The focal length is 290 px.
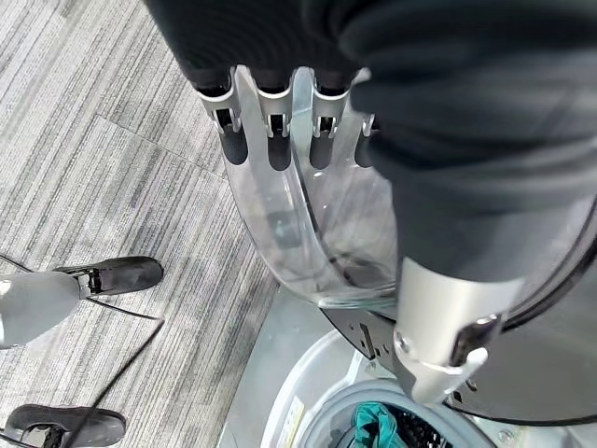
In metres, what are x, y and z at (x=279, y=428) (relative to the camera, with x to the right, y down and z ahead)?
(-0.040, 0.285, 0.428)

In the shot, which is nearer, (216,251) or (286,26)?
(286,26)

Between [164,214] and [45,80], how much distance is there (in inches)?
11.06

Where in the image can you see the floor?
(84, 187)

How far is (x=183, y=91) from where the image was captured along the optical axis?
54.8 centimetres

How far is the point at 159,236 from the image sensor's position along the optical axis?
54.9 centimetres

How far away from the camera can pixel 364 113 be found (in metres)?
0.063

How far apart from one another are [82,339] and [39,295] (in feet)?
0.704

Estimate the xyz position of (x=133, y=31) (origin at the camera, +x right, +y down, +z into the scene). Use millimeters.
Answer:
(-309, -370, 512)

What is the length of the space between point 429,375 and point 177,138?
0.593 meters

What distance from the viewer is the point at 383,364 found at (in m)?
0.298

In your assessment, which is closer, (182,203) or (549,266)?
(549,266)

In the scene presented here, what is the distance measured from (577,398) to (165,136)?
629mm

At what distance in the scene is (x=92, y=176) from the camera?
505 millimetres

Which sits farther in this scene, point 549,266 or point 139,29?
point 139,29

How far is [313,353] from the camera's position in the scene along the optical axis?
16.89 inches

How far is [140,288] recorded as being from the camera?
1.735 ft

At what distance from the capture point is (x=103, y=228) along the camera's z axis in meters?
0.514
